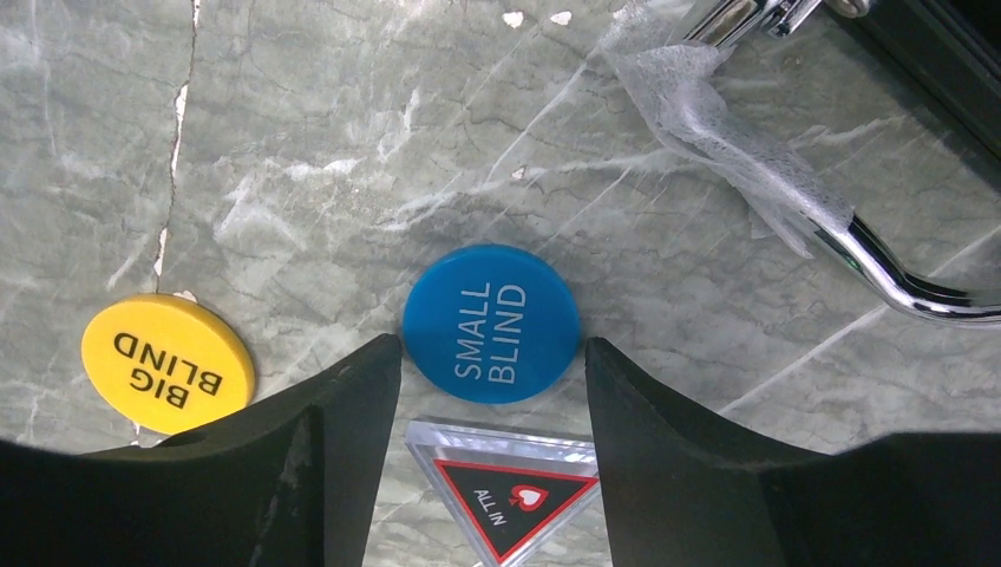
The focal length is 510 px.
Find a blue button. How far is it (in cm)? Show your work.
Pixel: (491, 319)
Opposite edges: (432, 266), (551, 384)
Size in the image = √((551 − 432)² + (384 − 266)²) = 168 px
Physical size ≈ 5.0 cm
Depth = focal length × physical size / size in the image = 510 × 5.0 / 168 = 15.2 cm
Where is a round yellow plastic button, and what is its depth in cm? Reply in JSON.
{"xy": [168, 366], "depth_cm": 15.5}
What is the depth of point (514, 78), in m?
0.121
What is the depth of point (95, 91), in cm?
12.6
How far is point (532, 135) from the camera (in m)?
0.127
